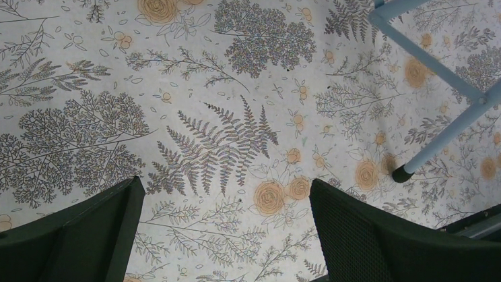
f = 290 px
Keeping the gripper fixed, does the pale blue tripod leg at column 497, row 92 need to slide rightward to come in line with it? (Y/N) N
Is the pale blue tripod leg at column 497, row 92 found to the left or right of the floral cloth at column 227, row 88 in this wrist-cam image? Right
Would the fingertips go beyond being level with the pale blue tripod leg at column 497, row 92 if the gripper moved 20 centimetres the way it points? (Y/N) Y
